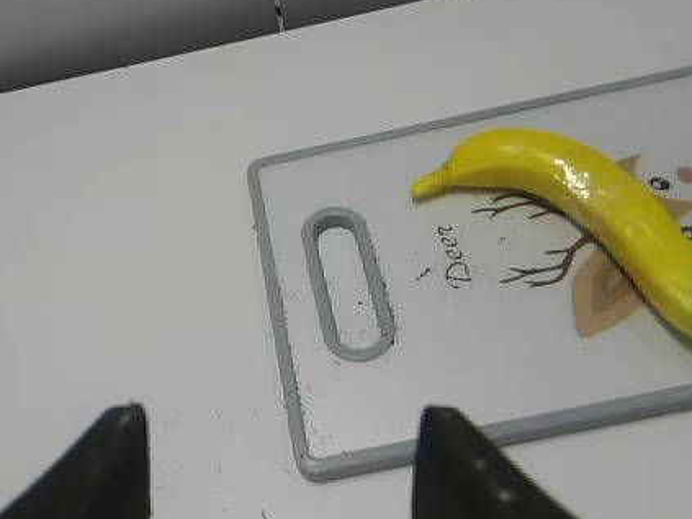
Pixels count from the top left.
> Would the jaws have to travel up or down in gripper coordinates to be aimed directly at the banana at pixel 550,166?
Down
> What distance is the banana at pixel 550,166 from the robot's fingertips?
Approximately 383 millimetres
